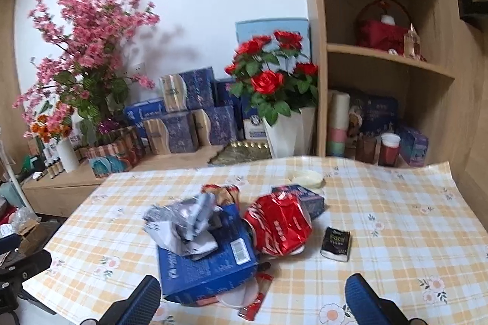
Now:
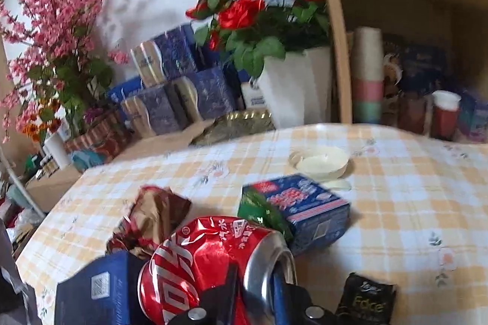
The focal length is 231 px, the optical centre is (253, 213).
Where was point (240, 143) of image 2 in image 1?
[251, 165]
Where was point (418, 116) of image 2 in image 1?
[370, 151]
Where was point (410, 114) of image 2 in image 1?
[364, 150]
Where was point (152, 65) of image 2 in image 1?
[177, 95]
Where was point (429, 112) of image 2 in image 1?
[378, 148]
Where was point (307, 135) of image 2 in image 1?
[296, 163]
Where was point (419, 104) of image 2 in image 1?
[371, 143]
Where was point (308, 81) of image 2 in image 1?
[299, 128]
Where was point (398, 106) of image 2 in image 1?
[357, 144]
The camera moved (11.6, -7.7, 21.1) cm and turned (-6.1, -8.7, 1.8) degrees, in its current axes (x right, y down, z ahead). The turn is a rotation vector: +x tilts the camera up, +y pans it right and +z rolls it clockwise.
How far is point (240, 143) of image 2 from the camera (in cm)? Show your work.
In image 1: (251, 165)
Lens distortion: small
Corrected for the turn = (251, 165) rotated by (6.1, 8.7, -1.8) degrees = (285, 138)
Shift in x = 285 − 240 = 45 px
Pixels from centre = 285 − 253 = 32 px
Depth = (focal length × move right − pixels from centre × move ahead) / shift = (231 × 11.6 − 32 × 21.1) / 45 = (2679.6 − 675.2) / 45 = 2004.4 / 45 = 44.5 cm
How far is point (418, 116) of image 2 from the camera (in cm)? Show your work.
In image 1: (370, 151)
Lens distortion: too large to triangulate
Depth by eye ≈ 36.9 cm
